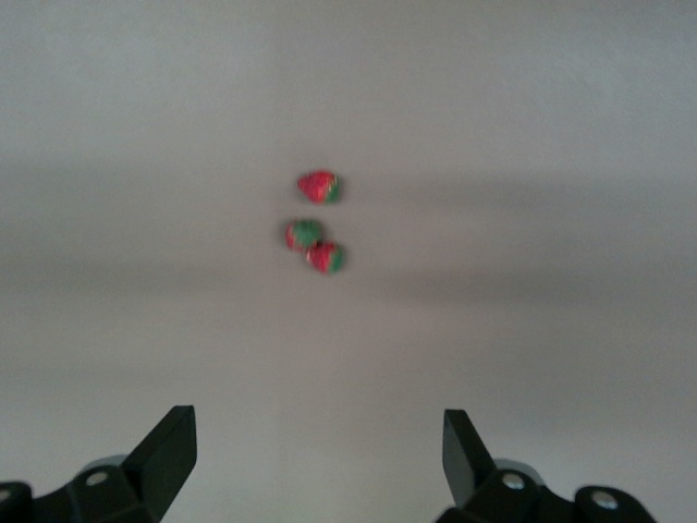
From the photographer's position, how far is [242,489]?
0.540 m

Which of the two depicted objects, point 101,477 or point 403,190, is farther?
point 403,190

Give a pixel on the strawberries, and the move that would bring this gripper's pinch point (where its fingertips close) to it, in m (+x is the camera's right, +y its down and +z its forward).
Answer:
(304,233), offset (-0.034, -0.088, 0.239)

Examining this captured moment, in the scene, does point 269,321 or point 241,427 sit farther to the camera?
point 241,427

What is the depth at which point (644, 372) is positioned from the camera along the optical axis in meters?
0.484

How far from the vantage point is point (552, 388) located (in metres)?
0.490

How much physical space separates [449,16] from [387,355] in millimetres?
336

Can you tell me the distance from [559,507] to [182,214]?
39.3cm

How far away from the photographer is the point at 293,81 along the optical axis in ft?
1.214

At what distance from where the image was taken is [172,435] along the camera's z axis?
0.130m

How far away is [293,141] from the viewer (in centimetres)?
38.9

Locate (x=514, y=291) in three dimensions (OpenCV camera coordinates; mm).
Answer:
(173, 30, 446)

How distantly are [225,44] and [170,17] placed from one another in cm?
4.9

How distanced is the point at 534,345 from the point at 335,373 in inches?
8.84

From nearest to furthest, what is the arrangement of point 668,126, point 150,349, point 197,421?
point 668,126, point 150,349, point 197,421

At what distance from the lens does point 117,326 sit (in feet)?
1.490

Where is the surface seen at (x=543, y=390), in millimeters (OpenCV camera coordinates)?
(226, 150, 492)

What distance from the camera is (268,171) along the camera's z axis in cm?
39.8
